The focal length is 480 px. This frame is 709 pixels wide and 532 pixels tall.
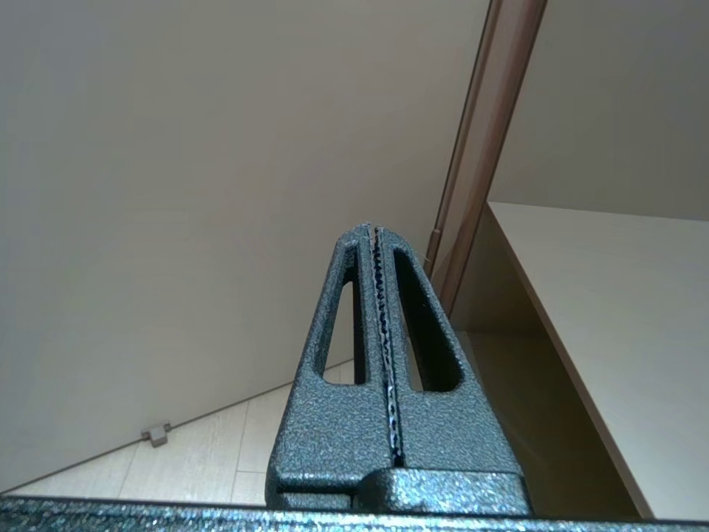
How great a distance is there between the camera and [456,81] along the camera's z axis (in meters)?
0.787

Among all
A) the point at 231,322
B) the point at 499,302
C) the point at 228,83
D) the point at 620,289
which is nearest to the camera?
the point at 228,83

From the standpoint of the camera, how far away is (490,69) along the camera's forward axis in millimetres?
773

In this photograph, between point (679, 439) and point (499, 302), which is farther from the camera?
point (499, 302)

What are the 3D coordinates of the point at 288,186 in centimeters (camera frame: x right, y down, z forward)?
(-10.3, -12.2, 73.1)

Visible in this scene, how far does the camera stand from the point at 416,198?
2.933ft

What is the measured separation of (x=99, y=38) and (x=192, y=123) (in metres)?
0.138

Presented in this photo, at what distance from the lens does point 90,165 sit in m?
0.563

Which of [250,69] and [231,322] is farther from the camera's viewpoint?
[231,322]

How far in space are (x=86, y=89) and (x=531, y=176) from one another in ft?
2.306

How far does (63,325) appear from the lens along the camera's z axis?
65.7 cm

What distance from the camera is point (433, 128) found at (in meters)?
0.820

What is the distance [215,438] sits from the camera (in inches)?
34.84

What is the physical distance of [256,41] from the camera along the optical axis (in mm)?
590

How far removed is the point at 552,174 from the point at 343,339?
0.511 meters

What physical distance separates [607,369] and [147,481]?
0.745 meters

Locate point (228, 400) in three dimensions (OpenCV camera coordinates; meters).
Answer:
(-0.250, 0.267, 0.928)

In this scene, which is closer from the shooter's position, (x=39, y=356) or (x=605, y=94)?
(x=39, y=356)

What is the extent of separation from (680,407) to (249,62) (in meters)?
0.644

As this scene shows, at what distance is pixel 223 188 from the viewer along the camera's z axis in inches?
26.61

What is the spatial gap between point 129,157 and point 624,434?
648 mm

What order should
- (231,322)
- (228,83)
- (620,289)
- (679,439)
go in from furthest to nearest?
1. (231,322)
2. (620,289)
3. (228,83)
4. (679,439)

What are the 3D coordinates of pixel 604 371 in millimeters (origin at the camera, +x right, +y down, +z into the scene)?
(291, 123, 571)
